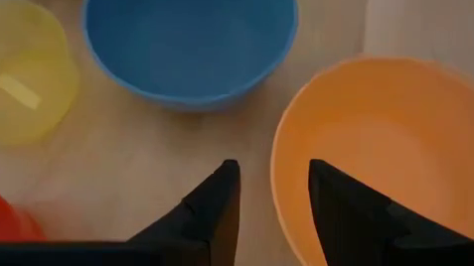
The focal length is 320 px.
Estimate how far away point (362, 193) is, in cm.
7.9
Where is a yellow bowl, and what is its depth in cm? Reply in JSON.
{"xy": [1, 67], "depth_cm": 28.0}
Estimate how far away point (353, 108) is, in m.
0.262
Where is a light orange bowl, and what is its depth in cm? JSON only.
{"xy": [388, 117], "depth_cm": 26.6}
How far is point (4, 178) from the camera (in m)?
0.245
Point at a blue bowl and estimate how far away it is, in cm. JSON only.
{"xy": [191, 11], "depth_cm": 28.6}
